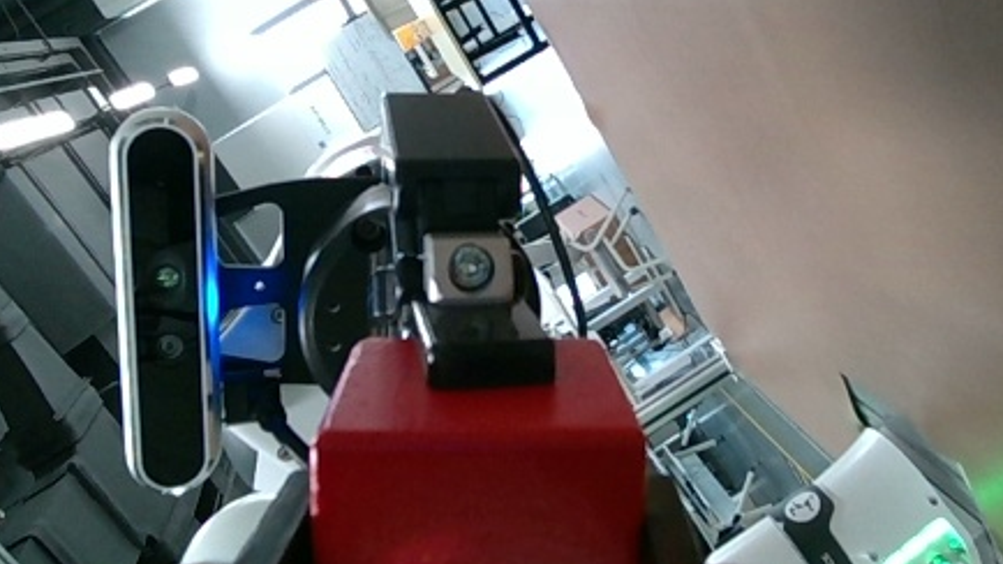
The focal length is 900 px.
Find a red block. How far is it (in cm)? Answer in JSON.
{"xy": [474, 514], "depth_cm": 13.1}
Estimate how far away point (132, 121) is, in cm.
24.1
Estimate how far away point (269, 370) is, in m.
0.261
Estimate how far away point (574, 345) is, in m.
0.168
